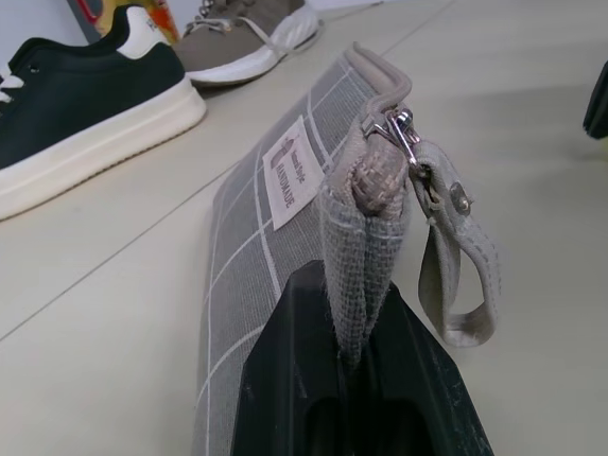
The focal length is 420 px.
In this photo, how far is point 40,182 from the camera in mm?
328

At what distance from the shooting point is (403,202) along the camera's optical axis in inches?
2.47

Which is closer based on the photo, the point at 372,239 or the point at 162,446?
the point at 372,239

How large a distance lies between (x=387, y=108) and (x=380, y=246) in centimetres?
4.0

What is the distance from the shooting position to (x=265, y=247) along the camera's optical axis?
0.140m

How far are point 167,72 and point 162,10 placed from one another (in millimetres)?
207

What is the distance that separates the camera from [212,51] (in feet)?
1.462

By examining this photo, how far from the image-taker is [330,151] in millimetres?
131

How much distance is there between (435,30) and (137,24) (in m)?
0.305

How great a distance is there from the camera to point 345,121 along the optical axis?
0.130 meters

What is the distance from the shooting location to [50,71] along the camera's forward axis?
323mm

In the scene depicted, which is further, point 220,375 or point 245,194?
point 245,194

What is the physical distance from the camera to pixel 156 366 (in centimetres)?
16.4

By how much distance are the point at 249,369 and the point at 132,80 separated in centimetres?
35.0

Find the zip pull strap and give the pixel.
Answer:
(463, 268)

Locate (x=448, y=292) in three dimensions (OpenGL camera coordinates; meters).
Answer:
(0.037, -0.017, -0.108)

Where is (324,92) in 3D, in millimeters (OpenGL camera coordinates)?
(7, 50, -158)
